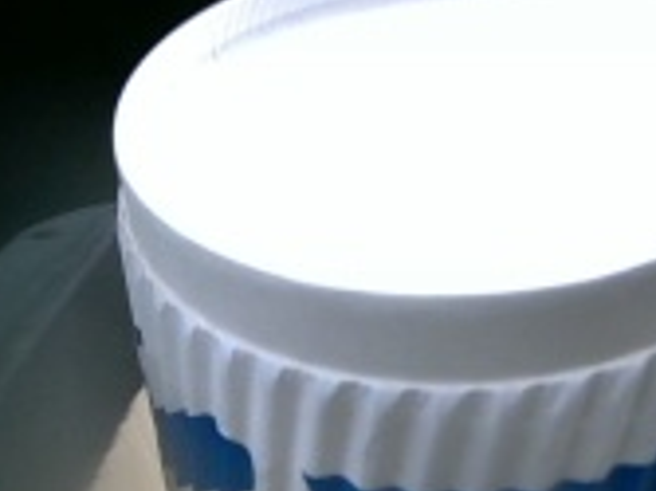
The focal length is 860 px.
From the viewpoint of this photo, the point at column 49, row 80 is 119.0 centimeters away.
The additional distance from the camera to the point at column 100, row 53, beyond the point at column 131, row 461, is 67.0 centimeters.
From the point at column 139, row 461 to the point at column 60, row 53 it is 80.1 centimeters.
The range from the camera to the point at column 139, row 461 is 51.9 centimeters.
